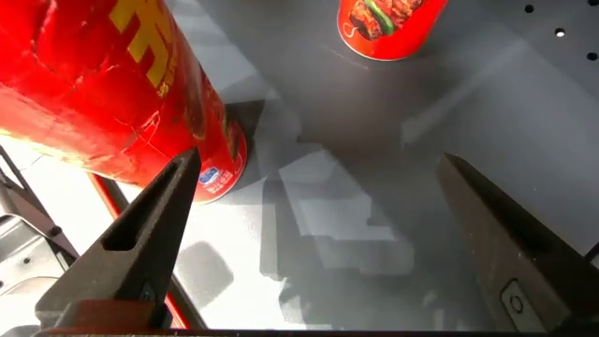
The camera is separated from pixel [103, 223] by 19.6cm.
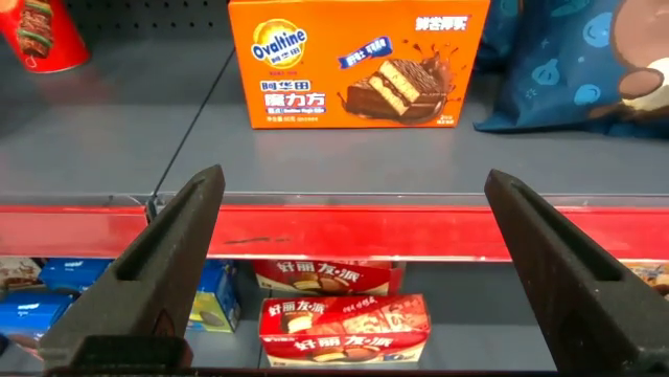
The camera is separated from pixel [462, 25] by 23.8cm.
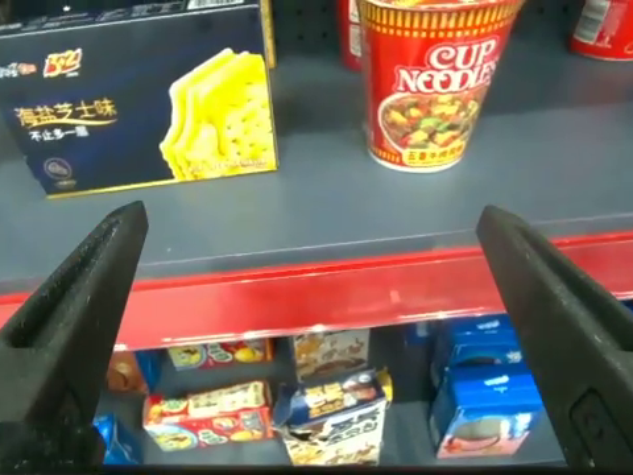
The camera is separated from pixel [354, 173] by 28.3cm.
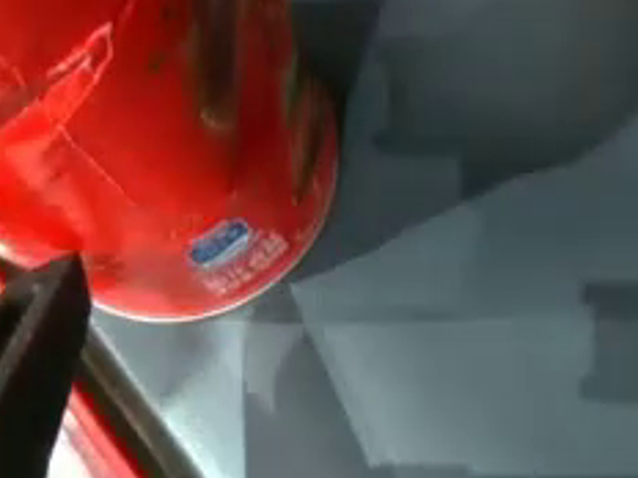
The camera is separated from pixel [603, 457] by 17.1cm.
